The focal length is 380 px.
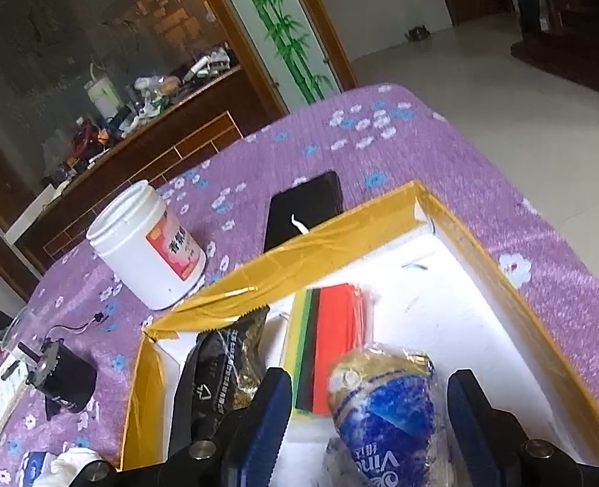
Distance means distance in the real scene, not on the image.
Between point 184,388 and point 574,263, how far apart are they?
241 mm

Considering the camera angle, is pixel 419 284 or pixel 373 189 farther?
pixel 373 189

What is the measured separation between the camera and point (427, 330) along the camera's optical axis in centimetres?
19.0

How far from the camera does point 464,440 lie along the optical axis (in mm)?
82

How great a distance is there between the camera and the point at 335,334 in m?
0.199

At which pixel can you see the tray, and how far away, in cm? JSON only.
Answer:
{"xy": [356, 233], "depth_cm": 24.3}

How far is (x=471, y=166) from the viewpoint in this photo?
0.296 metres

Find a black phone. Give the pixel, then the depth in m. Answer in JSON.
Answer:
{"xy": [304, 211], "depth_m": 0.350}

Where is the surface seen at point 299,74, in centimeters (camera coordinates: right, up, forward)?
(-1.9, 58.9, 122.7)

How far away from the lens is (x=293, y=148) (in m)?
0.508

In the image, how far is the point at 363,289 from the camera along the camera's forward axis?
0.716 feet

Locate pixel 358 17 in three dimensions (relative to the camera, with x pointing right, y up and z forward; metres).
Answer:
(0.558, 2.611, 3.728)

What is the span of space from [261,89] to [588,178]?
1.289 metres

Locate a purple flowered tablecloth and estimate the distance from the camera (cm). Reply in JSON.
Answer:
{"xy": [478, 178], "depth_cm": 27.9}

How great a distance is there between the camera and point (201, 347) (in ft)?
0.725

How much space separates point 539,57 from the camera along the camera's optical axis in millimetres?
2150

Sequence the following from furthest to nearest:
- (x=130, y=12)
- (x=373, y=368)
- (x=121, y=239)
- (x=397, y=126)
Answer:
(x=130, y=12) > (x=397, y=126) > (x=121, y=239) > (x=373, y=368)

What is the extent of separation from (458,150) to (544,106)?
6.490 ft

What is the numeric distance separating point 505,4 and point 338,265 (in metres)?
5.172

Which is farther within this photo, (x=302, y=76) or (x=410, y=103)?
(x=302, y=76)
